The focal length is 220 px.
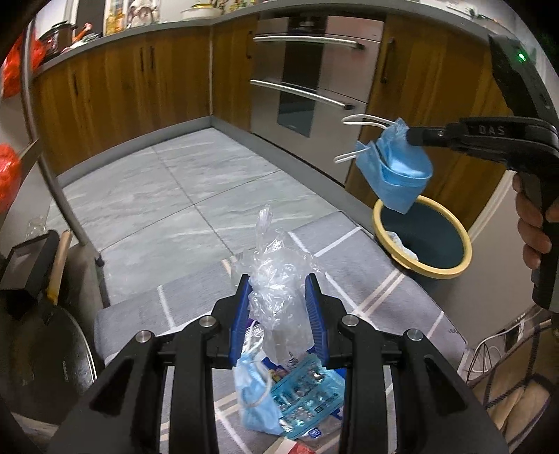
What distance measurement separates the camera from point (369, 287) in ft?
1.059

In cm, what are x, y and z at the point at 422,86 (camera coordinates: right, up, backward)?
(37.2, 36.5, -36.2)

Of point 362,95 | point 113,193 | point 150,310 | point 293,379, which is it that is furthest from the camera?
point 113,193

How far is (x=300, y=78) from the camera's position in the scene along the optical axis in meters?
0.645

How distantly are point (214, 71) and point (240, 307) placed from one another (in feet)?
4.634

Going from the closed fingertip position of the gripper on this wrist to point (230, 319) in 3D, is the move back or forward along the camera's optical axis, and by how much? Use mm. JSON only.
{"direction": "back", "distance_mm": 51}

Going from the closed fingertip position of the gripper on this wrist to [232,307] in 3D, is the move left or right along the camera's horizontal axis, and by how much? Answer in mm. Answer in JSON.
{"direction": "left", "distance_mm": 19}

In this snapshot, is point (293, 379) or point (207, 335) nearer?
point (207, 335)

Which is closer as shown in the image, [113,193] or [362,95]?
[362,95]

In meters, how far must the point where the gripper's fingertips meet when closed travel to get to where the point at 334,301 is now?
0.047

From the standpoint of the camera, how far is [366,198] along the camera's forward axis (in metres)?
0.685

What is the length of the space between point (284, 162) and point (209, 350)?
0.946 m

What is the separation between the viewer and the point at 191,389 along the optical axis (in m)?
0.044

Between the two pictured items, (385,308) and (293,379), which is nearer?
(293,379)

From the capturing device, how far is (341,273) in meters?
0.340

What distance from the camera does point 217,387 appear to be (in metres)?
0.203

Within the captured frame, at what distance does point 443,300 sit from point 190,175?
108.7 centimetres

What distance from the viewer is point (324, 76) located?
57.2 cm

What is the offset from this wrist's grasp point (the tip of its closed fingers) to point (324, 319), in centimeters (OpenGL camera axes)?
(2.0, -0.2, 4.9)

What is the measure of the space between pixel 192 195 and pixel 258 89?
56.5cm

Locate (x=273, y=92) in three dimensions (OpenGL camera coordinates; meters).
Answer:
(-0.015, 0.576, -0.778)

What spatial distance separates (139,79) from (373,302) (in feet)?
4.606

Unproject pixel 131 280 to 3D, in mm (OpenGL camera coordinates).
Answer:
(-433, -153, -519)

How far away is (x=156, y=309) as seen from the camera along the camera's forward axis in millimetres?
263

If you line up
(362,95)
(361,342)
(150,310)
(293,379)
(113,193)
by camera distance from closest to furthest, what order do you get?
1. (361,342)
2. (293,379)
3. (150,310)
4. (362,95)
5. (113,193)

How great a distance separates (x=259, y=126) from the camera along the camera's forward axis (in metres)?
0.962

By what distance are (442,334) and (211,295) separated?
1.278ft
